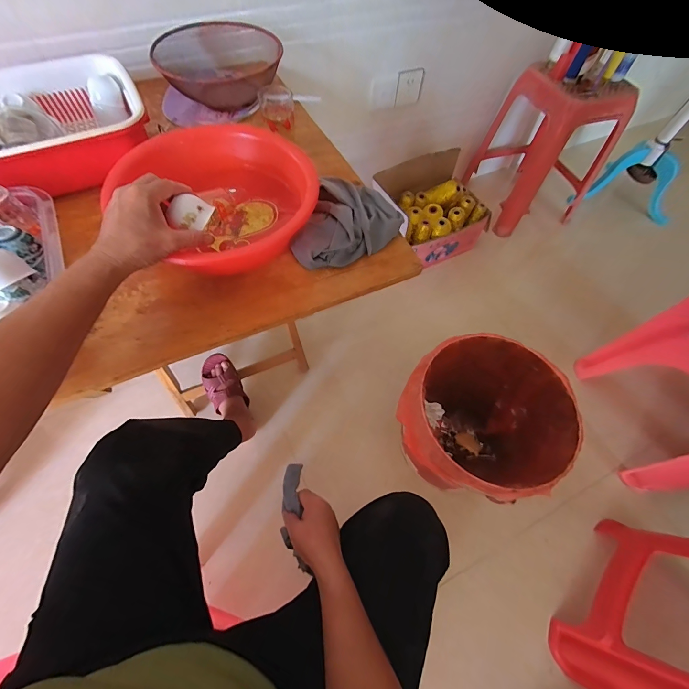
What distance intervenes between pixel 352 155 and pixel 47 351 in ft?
3.486

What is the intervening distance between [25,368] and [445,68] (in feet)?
4.056

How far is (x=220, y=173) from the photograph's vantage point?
1.693ft

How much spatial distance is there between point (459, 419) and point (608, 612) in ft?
1.490

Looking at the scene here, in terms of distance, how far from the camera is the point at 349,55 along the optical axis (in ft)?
2.689

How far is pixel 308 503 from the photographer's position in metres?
0.467

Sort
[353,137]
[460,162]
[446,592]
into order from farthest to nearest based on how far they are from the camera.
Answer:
1. [460,162]
2. [353,137]
3. [446,592]

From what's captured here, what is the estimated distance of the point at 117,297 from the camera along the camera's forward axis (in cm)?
42.7

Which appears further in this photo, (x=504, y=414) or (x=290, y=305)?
(x=504, y=414)

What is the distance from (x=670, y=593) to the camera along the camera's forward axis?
0.766 meters

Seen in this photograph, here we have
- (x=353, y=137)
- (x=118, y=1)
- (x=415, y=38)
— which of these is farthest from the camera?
(x=353, y=137)

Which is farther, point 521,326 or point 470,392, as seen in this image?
point 521,326

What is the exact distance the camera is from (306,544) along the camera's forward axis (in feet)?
1.371

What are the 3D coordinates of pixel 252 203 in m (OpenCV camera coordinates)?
(-0.142, -0.218, 0.497)

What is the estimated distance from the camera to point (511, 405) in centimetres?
78.5

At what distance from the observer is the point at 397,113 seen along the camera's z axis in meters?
1.024

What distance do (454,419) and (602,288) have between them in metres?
1.018

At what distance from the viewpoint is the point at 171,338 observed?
0.407 metres

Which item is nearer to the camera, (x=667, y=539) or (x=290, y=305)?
(x=290, y=305)

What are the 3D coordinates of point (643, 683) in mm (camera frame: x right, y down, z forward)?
(513, 580, 550)

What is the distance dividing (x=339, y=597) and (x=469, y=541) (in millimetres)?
546

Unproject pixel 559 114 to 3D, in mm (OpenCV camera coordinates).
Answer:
(644, -688, 960)

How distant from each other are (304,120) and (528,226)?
1340 millimetres
